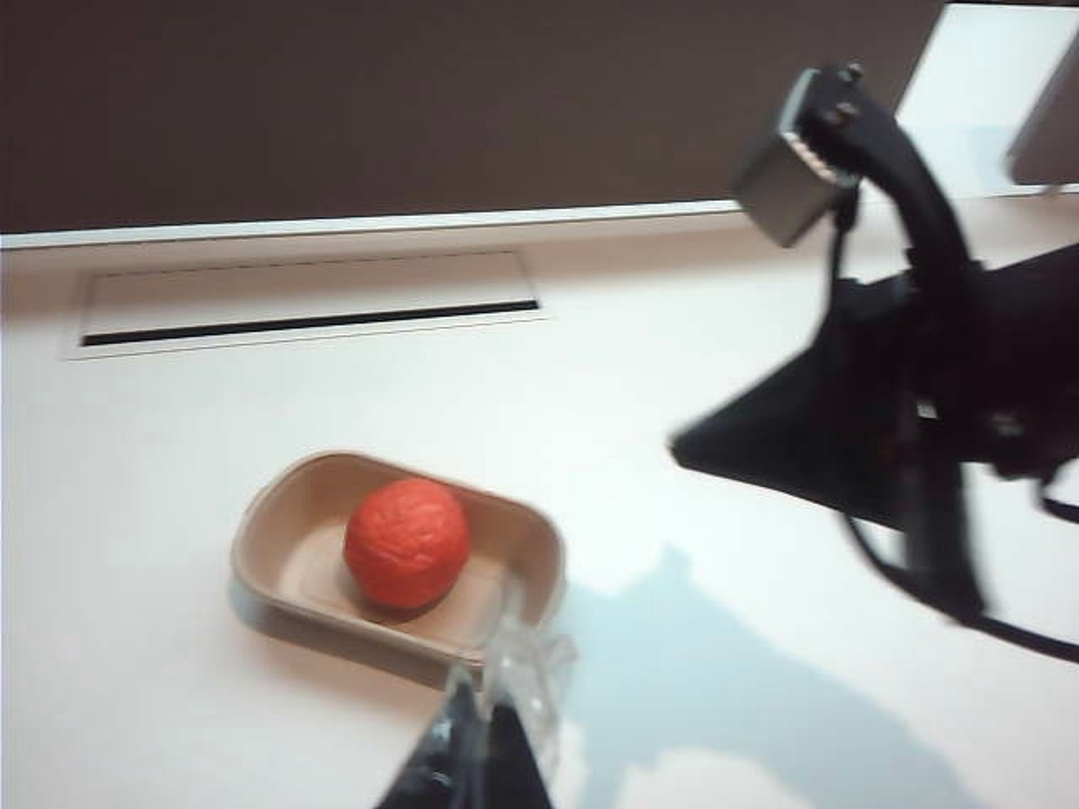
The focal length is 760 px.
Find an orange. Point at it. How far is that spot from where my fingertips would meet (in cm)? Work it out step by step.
Where the fingertips would meet: pixel (478, 713), depth ≈ 9.5 cm
Orange: pixel (407, 535), depth ≈ 43.2 cm
Ahead = object depth − fingertip depth = 43.2 − 9.5 = 33.7 cm
Right of the fingertips ≈ -7.4 cm
Down from the fingertips ≈ 3.5 cm
Distance = √(ahead² + right² + down²) = √(33.7² + (-7.4)² + 3.5²) = 34.7 cm
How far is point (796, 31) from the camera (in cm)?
70.2
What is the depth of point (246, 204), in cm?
69.1
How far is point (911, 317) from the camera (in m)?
0.225
